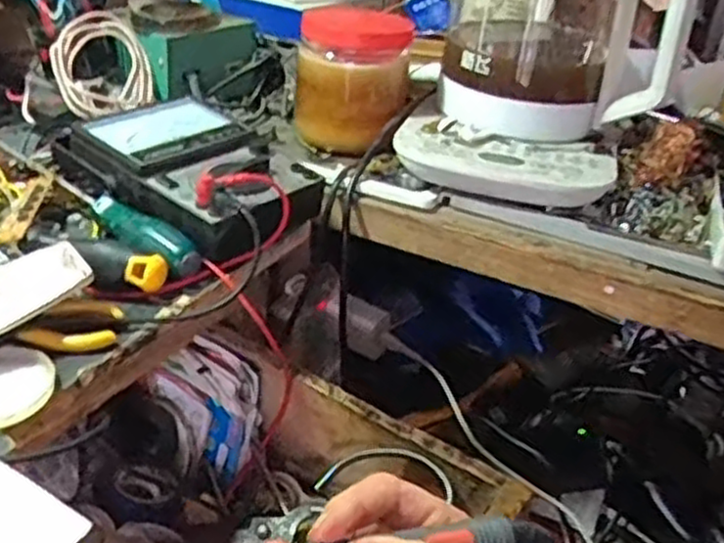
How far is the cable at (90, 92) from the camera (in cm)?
69.2
